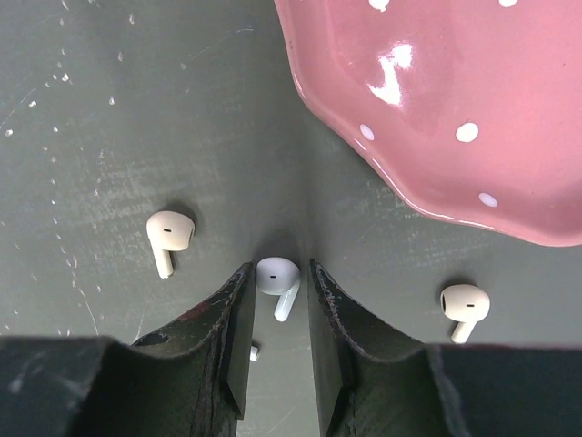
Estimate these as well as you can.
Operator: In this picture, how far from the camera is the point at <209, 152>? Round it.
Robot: The camera is 14cm from the point at <209, 152>.
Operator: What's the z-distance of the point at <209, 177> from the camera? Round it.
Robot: It's roughly 14cm from the lens.
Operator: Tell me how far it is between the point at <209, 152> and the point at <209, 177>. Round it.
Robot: Just about 1cm.
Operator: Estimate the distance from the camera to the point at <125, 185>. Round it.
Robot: Estimated at 14cm.
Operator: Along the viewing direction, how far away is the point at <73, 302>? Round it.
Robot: Depth: 16cm.
